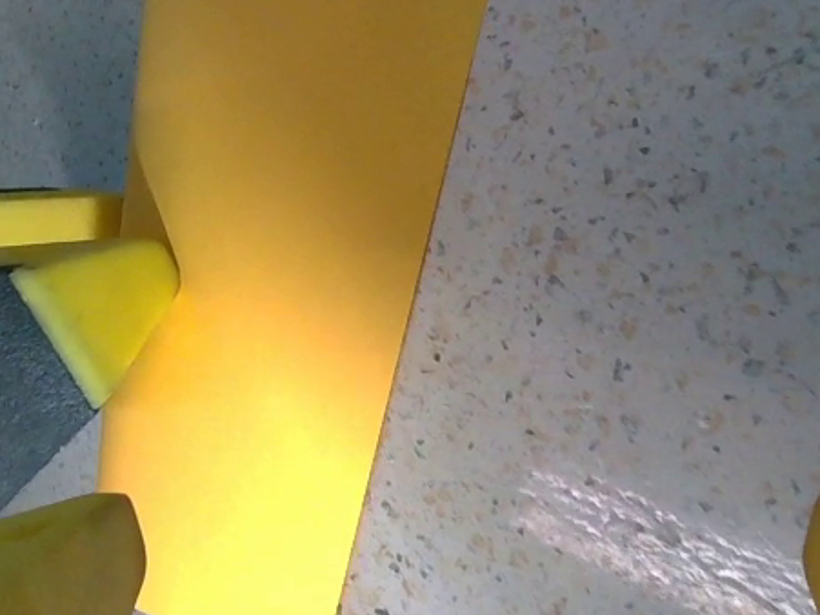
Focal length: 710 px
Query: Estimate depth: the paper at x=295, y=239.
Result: ~174 millimetres.
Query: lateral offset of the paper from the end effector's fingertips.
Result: 42 millimetres left.
